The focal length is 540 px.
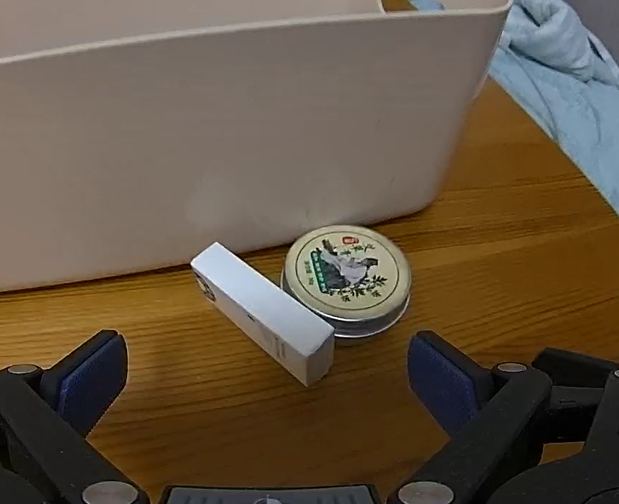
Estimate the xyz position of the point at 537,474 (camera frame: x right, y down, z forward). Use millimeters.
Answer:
(32, 31, 65)

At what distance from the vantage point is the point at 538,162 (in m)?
0.324

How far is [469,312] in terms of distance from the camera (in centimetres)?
23.8

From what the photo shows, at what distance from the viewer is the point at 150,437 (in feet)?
0.602

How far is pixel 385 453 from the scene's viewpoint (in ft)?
0.625

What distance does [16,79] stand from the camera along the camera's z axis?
0.127m

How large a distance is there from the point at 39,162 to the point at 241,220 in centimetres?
8.5

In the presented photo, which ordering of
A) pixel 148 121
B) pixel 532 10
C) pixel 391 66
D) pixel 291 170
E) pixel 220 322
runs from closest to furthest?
1. pixel 148 121
2. pixel 391 66
3. pixel 291 170
4. pixel 220 322
5. pixel 532 10

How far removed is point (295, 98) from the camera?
172 millimetres

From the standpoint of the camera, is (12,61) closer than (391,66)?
Yes

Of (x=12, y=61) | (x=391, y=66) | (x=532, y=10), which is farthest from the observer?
(x=532, y=10)

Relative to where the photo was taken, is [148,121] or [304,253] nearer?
[148,121]

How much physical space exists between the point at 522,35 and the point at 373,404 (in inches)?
20.45

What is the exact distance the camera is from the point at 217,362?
20.8 cm

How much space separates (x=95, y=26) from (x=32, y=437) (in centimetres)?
30.9

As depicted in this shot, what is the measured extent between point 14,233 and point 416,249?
0.595 feet

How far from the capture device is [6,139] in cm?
14.2

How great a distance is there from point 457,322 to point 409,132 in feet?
0.285

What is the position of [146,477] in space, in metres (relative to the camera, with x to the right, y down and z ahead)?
(-0.056, 0.081, 0.173)

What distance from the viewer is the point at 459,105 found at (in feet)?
0.696

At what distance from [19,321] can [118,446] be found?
0.246ft

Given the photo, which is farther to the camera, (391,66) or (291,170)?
(291,170)

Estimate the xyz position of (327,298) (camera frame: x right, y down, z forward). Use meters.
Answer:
(0.007, 0.018, 0.210)
